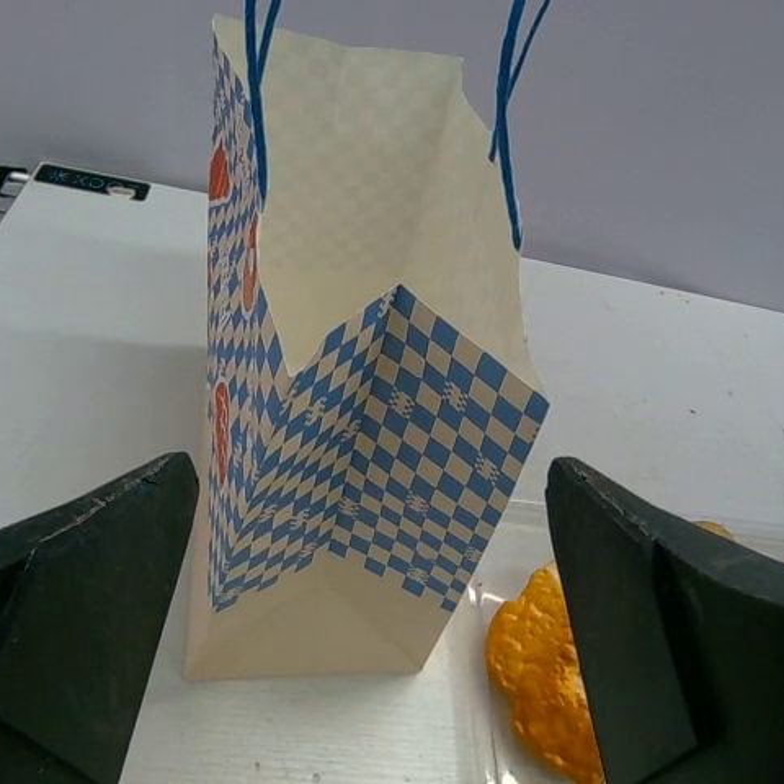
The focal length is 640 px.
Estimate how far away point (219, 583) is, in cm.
29.3
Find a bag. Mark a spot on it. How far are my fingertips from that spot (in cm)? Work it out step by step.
Where the fingertips would meet: pixel (368, 470), depth ≈ 14.9 cm
Bag: pixel (376, 404), depth ≈ 28.6 cm
Ahead = object depth − fingertip depth = 28.6 − 14.9 = 13.7 cm
Right of the fingertips ≈ -0.1 cm
Down from the fingertips ≈ -1.4 cm
Total distance = √(ahead² + right² + down²) = √(13.7² + (-0.1)² + (-1.4)²) = 13.8 cm
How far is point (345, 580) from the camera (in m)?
0.369
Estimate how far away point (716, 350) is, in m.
0.760
